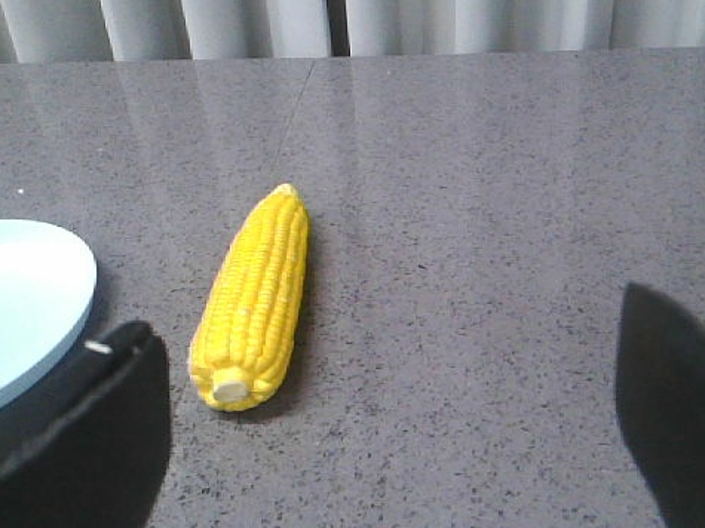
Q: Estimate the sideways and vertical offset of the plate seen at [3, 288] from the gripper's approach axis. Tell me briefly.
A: Move 24.3 centimetres left and 16.2 centimetres down.
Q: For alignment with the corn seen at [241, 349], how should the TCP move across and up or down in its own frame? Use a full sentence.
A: It's 7.2 centimetres left and 13.3 centimetres down in the gripper's frame.
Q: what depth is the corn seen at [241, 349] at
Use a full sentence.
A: The distance between the lens and the corn seen at [241, 349] is 35.1 centimetres.
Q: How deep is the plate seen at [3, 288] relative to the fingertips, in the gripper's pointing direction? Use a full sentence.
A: For the fingertips to be even with the plate seen at [3, 288], the arm must advance 30.7 centimetres.
